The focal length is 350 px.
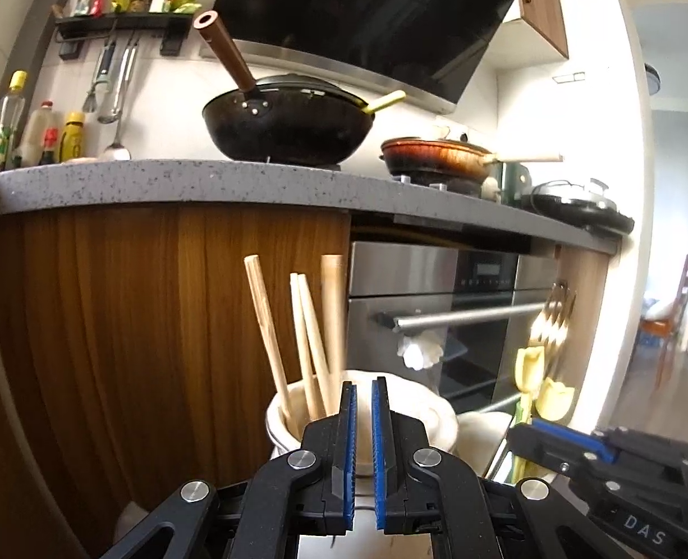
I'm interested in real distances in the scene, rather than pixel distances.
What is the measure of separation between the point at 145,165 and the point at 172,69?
27.60 inches

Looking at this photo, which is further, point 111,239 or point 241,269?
point 241,269

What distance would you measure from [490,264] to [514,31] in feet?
3.309

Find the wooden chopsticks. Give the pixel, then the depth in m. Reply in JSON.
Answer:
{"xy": [309, 328], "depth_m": 0.148}

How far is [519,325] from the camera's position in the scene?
0.685m

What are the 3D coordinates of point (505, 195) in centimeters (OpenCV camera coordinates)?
(58.1, -31.7, 113.4)

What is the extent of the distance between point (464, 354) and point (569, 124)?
1.043 m

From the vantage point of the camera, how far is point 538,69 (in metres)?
1.096

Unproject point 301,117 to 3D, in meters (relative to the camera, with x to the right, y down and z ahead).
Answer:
(-0.075, -0.279, 0.545)

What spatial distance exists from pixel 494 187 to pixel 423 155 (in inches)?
17.69

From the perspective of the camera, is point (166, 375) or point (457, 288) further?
point (457, 288)

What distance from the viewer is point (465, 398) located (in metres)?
0.645

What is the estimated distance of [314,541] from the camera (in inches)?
4.41

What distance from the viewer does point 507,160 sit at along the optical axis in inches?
29.79

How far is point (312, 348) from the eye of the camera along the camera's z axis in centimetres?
14.2

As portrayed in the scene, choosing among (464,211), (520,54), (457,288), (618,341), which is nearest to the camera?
(464,211)

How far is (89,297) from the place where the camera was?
302 millimetres

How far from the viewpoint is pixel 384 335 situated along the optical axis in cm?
50.5
